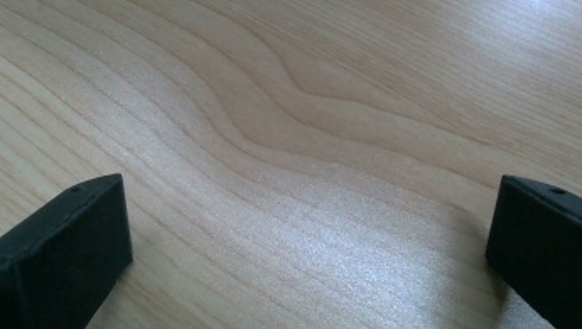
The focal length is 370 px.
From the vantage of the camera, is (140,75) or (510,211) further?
(140,75)

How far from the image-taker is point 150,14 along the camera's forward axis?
0.135 meters

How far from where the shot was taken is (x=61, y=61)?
0.407ft

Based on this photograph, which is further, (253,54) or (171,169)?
(253,54)

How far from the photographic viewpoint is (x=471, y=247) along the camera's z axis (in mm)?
103

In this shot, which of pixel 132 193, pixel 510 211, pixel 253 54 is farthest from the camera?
pixel 253 54

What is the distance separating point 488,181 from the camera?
0.112 m

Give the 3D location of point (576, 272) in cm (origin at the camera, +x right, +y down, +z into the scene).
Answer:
(5.0, 1.9, 6.6)

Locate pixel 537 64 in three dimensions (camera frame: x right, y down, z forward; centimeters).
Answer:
(8.6, -3.5, 13.1)

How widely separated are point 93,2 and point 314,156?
0.344 ft

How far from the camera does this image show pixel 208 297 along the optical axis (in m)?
0.094

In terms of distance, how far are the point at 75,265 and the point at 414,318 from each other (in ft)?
0.260

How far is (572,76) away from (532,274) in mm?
89

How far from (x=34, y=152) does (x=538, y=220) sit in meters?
0.133

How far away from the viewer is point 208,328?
0.297 ft

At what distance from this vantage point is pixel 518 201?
7.8 centimetres

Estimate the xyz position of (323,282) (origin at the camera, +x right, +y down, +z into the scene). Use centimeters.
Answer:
(0.8, 3.1, 9.7)

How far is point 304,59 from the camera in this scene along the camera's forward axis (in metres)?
0.129

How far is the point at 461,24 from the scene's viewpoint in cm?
13.9

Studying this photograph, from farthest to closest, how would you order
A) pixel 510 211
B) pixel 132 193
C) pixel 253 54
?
pixel 253 54
pixel 132 193
pixel 510 211

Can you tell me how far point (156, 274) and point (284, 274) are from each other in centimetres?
3.4

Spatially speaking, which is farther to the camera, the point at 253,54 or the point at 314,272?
the point at 253,54

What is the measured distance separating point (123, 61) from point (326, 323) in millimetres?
107
